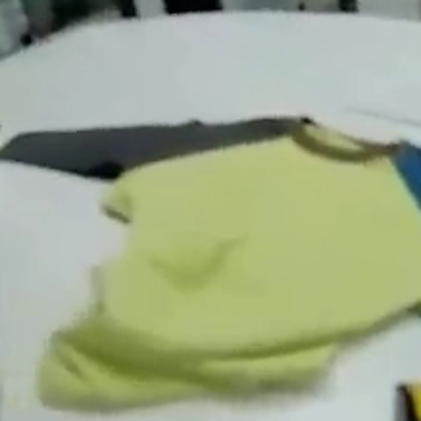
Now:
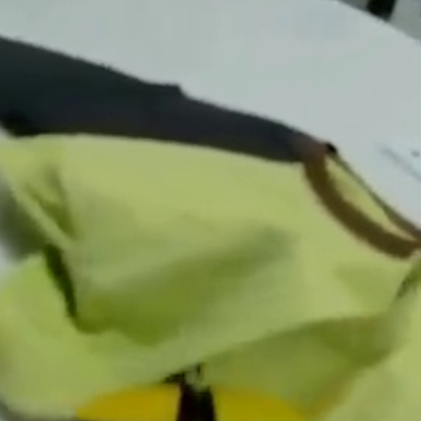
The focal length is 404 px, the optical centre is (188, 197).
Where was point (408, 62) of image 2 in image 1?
[364, 38]
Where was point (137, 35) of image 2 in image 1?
[156, 98]
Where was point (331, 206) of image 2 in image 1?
[314, 150]
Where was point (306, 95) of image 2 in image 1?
[286, 94]
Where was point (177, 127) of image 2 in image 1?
[206, 142]
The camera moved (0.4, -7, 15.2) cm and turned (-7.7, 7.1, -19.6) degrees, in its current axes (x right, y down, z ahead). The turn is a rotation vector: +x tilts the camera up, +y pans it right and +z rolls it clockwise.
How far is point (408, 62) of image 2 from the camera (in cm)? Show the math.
In image 1: (364, 38)
Lens distortion: too large to triangulate
Depth ≈ 61.6 cm
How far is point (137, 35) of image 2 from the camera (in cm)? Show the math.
In image 1: (156, 98)
Lens distortion: too large to triangulate
Depth ≈ 46.1 cm
